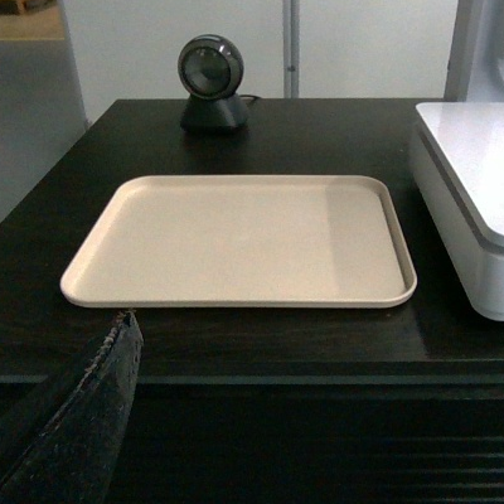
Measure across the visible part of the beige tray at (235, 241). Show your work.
Actual size ≈ 30.3 cm
Endpoints: (83, 241), (405, 241)
Apparent size = 405 - 83 = 322 px
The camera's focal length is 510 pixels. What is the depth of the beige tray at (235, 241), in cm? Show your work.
Distance from the camera = focal length * actual size / apparent size = 510 * 30.3 / 322 = 48.0 cm
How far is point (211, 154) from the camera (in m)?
0.673
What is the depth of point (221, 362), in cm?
36.8
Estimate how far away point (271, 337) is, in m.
0.389
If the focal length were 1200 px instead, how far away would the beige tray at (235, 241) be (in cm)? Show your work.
Distance from the camera = focal length * actual size / apparent size = 1200 * 30.3 / 322 = 112.9 cm
